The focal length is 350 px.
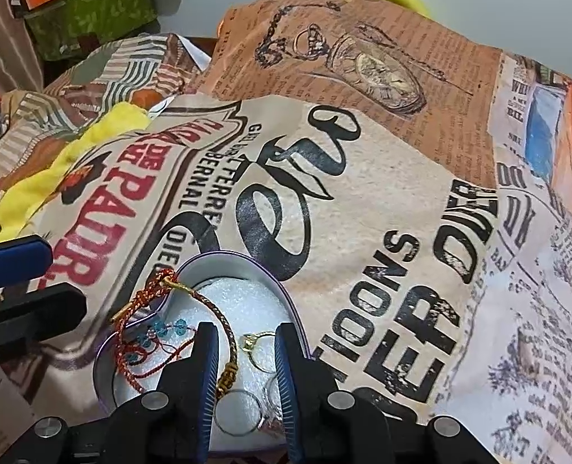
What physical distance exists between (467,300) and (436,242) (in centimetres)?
4.3

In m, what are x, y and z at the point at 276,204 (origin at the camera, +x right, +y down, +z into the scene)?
(-0.006, -0.017, 0.213)

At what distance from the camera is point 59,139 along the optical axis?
1.969 feet

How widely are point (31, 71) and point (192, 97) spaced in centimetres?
148.3

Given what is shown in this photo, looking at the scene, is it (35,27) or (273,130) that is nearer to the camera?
(273,130)

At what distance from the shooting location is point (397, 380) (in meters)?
0.17

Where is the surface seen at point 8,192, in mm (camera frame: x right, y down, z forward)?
(-341, -55, 331)

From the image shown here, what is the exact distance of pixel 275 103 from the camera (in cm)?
32.2

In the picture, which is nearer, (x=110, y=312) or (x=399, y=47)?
(x=110, y=312)

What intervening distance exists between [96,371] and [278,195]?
0.476 ft

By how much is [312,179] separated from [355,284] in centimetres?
8.4

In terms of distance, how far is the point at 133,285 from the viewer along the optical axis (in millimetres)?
189

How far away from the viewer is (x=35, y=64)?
3.905 feet

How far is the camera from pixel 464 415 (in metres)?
0.14

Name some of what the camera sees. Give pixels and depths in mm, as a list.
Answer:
- soft blanket [394,192]: 242 mm
- heart-shaped tin box [196,266]: 169 mm

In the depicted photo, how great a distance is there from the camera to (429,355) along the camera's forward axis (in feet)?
0.57

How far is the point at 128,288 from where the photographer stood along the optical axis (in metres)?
0.19
